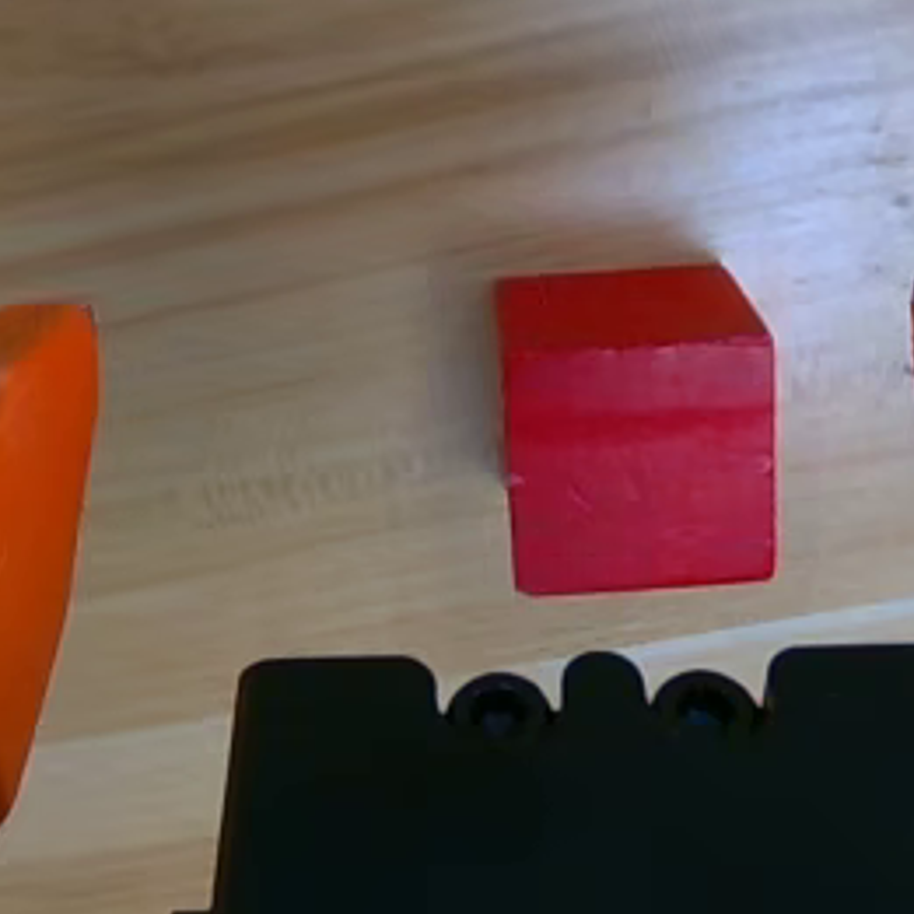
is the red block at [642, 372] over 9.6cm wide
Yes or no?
No

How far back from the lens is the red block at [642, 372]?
Somewhere near 201mm.

